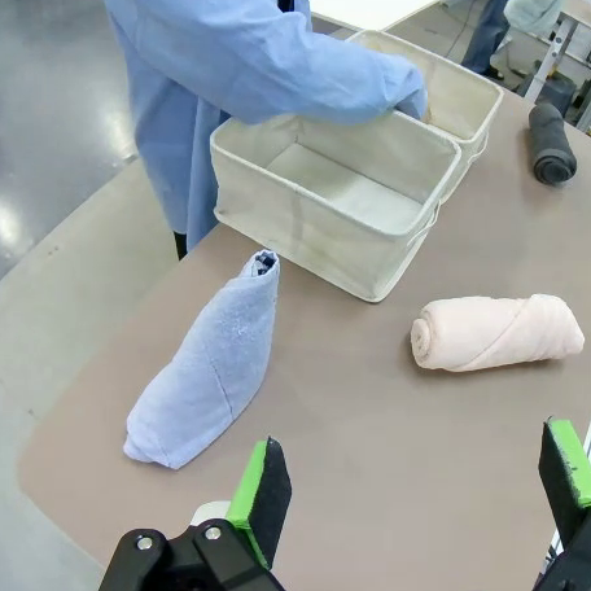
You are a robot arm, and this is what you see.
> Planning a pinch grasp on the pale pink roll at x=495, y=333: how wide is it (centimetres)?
8.6 cm or so.
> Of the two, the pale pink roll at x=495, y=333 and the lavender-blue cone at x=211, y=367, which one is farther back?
That's the pale pink roll.
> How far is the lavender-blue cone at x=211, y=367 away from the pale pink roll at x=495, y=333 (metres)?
The distance is about 0.331 m.
